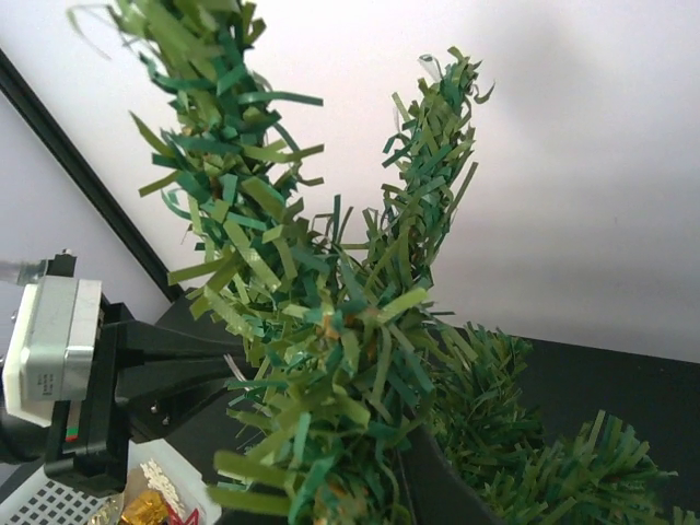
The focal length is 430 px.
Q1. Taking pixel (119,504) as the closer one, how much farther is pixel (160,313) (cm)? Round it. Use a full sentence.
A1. Relative to pixel (119,504), pixel (160,313) is further back by 40 cm.

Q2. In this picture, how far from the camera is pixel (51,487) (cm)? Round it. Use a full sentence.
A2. The estimated depth of pixel (51,487) from the camera is 50 cm.

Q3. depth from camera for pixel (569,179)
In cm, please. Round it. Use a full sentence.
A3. Pixel (569,179) is at a depth of 37 cm.

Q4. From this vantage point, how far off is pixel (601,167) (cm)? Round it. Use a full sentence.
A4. The estimated depth of pixel (601,167) from the camera is 35 cm.

